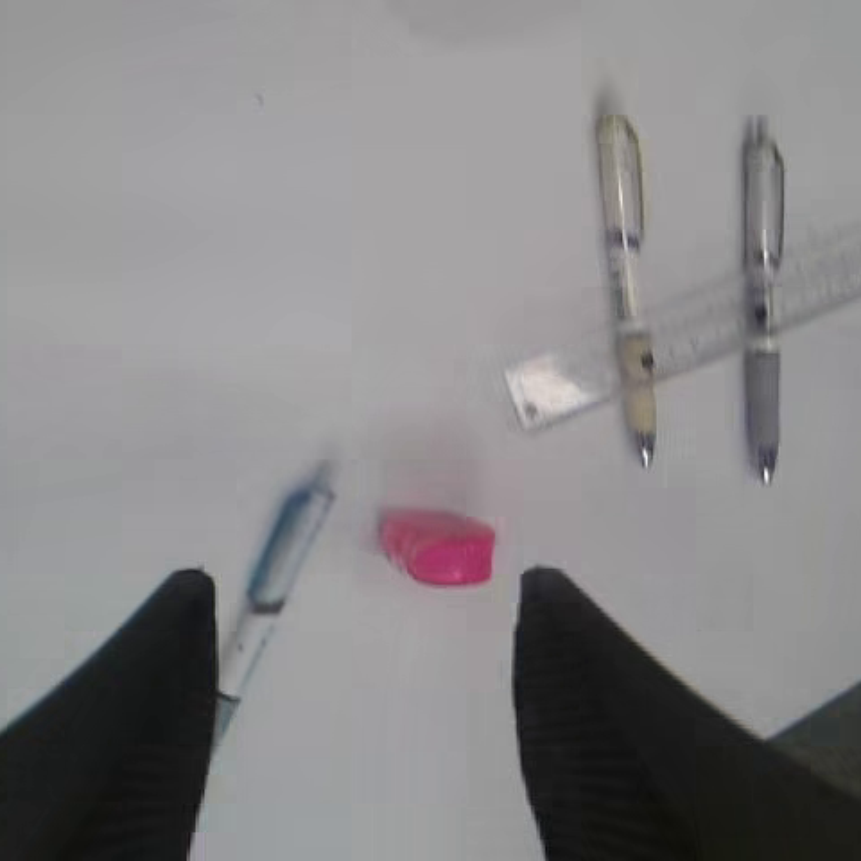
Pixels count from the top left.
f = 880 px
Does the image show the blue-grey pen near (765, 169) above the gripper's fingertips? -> Yes.
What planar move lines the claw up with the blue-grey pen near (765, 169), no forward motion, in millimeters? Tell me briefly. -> 152mm to the right and 33mm up, roughly.
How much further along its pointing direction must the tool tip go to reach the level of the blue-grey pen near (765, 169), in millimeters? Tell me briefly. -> 245mm from the fingertips.
